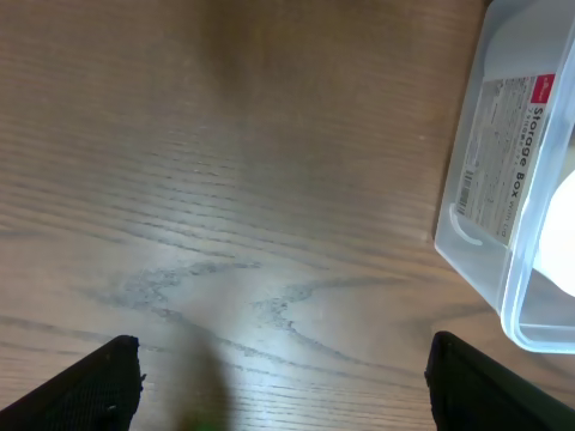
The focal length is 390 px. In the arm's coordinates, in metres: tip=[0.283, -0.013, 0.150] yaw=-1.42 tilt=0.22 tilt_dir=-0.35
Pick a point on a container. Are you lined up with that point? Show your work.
Container: pixel (540, 41)
Spot straight below the gripper: (247, 202)
Gap right in the picture ≈ 0.132 m
Gap up in the picture ≈ 0.091 m
Picture right, in the arm's axes = (cos(yaw), sin(yaw)) = (cos(-1.42), sin(-1.42)) = (0.150, -0.989)
Picture up, in the arm's axes = (-sin(yaw), cos(yaw)) = (0.989, 0.150)
Move = gap right × picture right + gap up × picture up = 0.132 × (0.150, -0.989) + 0.091 × (0.989, 0.150) = (0.110, -0.117) m
New position = tip + move = (0.283, -0.013) + (0.110, -0.117) = (0.393, -0.130) m
Distance to move = √(0.110² + (-0.117)²) = 0.161 m
Lined up (within 0.02 m)? 0.161 ≥ 0.02, so no
